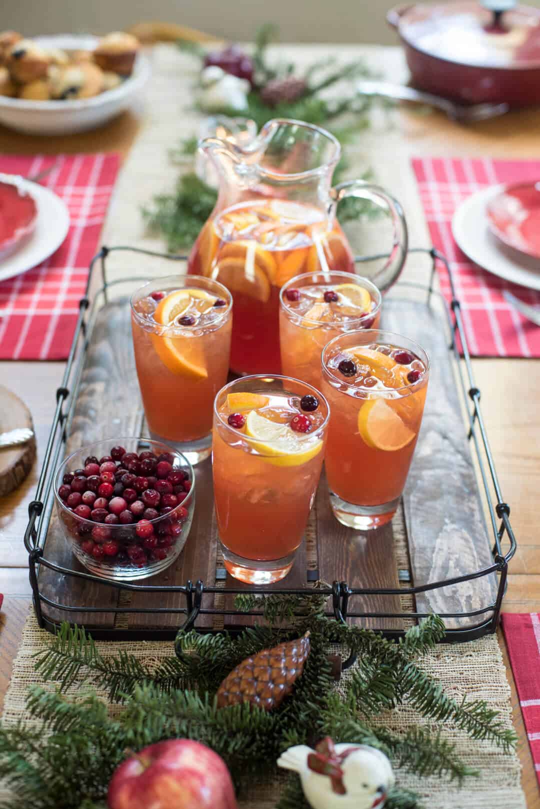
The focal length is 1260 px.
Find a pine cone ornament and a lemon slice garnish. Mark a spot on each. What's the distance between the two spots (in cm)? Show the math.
Pine cone ornament: at (265, 675), depth ~ 84.4 cm
Lemon slice garnish: at (280, 442), depth ~ 91.3 cm
Gap across the image ~ 15.5 cm
Depth gap = 91.3 - 84.4 = 6.9 cm
Total distance = sqrt(gap across the image**2 + depth gap**2) = sqrt(15.5**2 + 6.9**2) = 17.0 cm
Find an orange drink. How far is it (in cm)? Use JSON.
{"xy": [265, 471], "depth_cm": 91.5}
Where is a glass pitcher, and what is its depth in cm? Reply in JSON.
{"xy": [280, 228], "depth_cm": 111.7}
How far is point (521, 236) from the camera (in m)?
1.408
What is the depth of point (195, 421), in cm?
107.1
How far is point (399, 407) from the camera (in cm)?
96.1
